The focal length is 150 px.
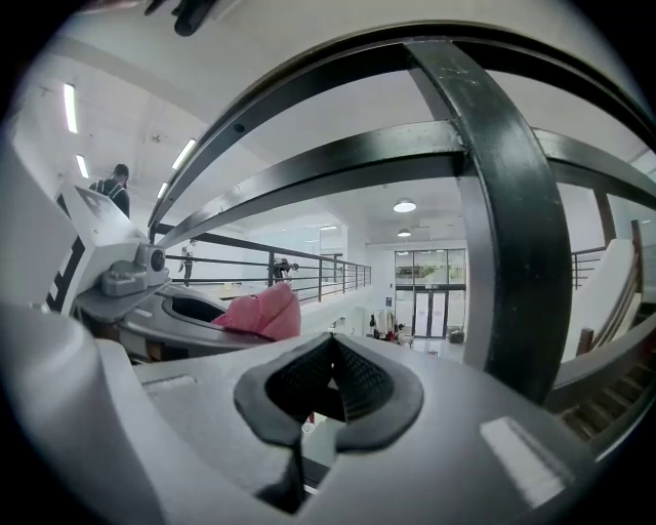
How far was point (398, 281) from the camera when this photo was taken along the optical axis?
6.91 meters

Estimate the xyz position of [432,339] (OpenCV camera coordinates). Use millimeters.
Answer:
(4543, 3758, 5961)

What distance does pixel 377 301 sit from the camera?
273.81 inches

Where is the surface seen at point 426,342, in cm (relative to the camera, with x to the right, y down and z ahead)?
(416.3, 376.8, 579.5)

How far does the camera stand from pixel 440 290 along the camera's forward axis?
6.19 m

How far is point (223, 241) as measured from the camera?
4.050 ft

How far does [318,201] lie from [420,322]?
22.527ft

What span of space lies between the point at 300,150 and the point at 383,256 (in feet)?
20.25

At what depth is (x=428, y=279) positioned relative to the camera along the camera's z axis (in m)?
6.43

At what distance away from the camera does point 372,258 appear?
23.869ft

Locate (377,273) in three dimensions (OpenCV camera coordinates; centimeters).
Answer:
(209.1, 70.2, 711.4)

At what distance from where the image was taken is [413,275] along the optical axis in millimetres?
6704

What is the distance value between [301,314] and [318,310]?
14.45 inches

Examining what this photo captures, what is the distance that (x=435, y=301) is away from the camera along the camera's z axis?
6222 millimetres

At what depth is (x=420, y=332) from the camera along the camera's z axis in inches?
247.88

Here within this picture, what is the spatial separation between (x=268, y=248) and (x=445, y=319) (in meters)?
7.81

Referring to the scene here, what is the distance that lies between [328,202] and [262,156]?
1.64m
